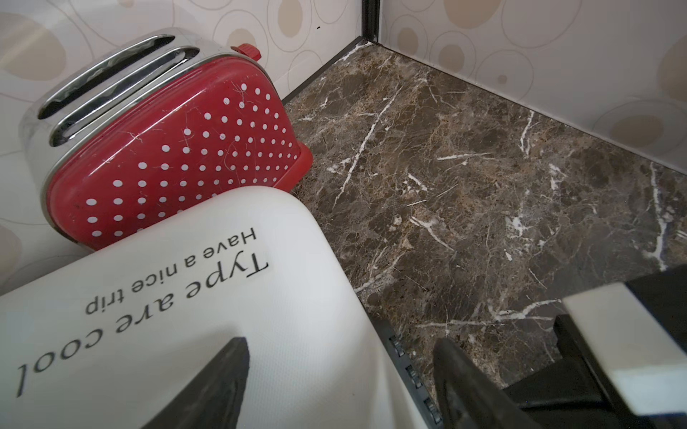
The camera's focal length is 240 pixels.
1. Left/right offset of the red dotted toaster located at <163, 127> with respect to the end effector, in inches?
Looks like 6.3in to the left.
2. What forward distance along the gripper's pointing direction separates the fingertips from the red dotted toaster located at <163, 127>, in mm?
164mm from the fingertips.
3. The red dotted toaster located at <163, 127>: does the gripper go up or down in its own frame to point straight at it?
You'd move up.
